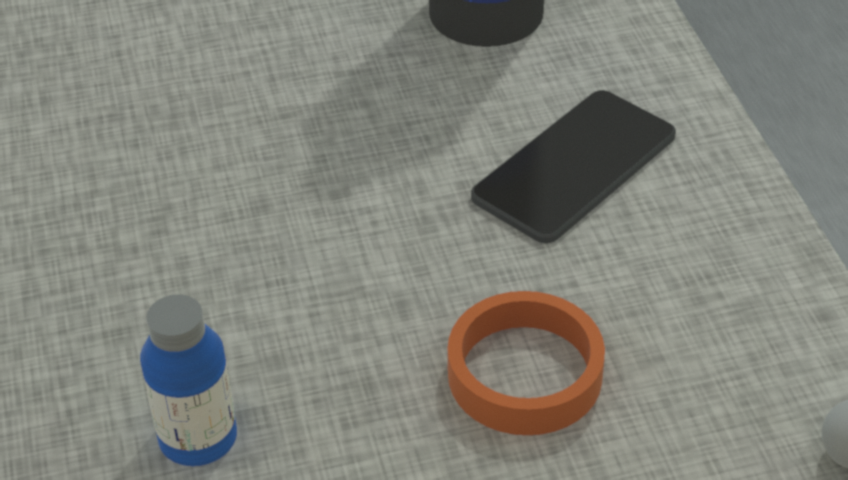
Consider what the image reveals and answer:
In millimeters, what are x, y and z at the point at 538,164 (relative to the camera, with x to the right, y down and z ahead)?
(78, -51, 1064)

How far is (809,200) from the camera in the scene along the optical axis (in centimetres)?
209.2

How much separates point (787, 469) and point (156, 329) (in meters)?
0.36

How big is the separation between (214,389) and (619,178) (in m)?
0.34

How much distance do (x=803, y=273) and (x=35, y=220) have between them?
50.4 centimetres

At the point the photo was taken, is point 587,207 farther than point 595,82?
No

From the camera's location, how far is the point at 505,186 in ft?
3.44

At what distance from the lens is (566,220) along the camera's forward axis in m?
1.02

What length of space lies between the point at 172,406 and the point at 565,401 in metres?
0.22

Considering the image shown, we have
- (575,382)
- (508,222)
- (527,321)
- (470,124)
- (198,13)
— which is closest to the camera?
(575,382)

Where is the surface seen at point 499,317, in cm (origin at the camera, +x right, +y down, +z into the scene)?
(4.6, 4.7, 96.0)

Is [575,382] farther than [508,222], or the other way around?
[508,222]

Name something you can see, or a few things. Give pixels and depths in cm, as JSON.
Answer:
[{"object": "phone", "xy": [572, 166], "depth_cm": 106.2}]

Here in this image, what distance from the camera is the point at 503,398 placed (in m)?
0.90

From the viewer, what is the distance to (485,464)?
0.90 m

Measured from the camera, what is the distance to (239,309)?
986 mm

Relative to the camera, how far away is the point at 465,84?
1.14 meters

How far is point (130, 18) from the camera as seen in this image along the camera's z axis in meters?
1.20
